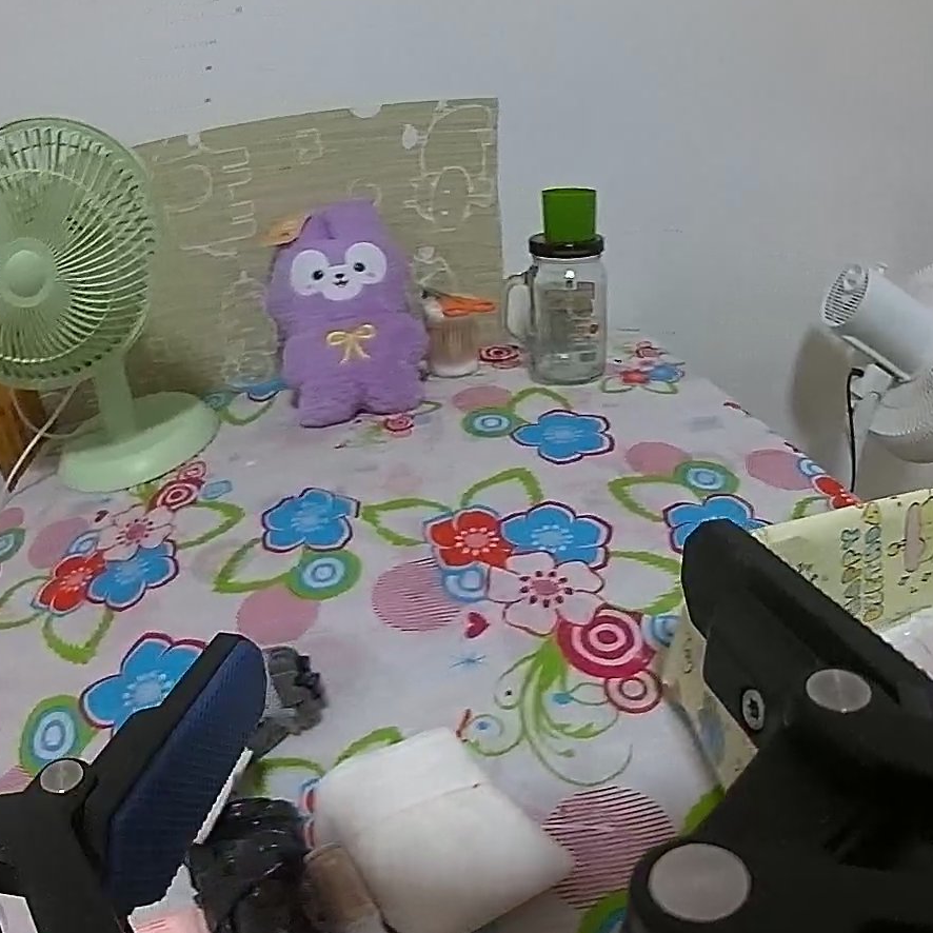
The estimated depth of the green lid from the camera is 561 millimetres.
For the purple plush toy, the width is 122 millimetres.
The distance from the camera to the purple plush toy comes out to 556 millimetres.
